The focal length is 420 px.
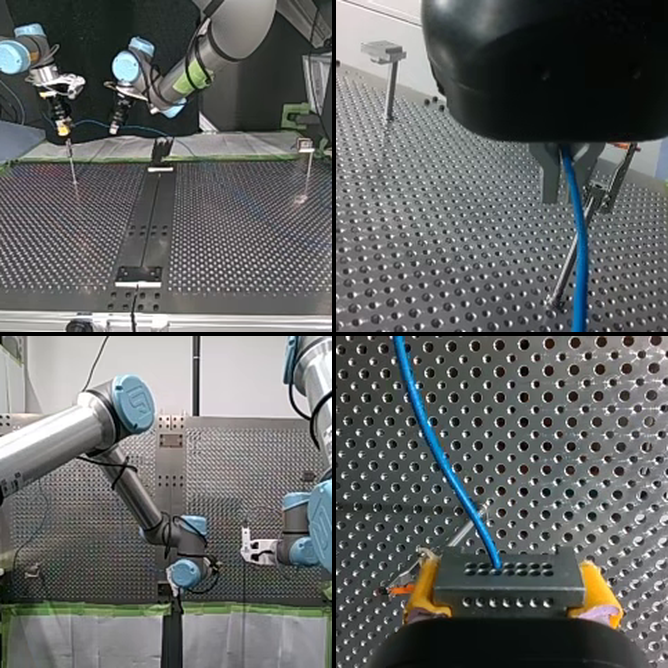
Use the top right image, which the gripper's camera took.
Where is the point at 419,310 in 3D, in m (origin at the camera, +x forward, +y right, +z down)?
(0.338, -0.066, 0.116)

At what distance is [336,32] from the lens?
54.22 inches

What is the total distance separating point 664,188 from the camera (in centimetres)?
67.4

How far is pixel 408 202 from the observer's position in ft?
1.550

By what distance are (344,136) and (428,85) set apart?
0.774 meters

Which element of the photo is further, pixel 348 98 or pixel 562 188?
pixel 348 98

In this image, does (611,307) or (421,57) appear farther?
(421,57)

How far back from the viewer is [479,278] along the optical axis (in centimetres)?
38.6

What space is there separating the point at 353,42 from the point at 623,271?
3.961ft

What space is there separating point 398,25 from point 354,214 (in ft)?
3.239

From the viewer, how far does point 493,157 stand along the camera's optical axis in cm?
63.0

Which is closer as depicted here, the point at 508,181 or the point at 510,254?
the point at 510,254

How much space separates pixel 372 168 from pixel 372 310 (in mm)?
228

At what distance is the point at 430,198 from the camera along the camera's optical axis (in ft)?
1.603

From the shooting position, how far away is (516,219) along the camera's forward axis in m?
0.491

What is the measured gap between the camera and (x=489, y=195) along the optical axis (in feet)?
1.723

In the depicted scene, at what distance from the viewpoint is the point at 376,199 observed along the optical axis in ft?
1.517

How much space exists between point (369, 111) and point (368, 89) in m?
0.104

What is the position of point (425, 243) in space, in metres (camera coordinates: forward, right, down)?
(0.416, -0.075, 0.077)

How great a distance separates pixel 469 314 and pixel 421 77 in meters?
1.076

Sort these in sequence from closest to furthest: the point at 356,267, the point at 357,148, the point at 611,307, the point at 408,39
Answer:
1. the point at 356,267
2. the point at 611,307
3. the point at 357,148
4. the point at 408,39

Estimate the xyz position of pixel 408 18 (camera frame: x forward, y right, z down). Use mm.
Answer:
(1275, -273, -433)

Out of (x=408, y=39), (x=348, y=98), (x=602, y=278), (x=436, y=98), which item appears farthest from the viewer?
(x=408, y=39)
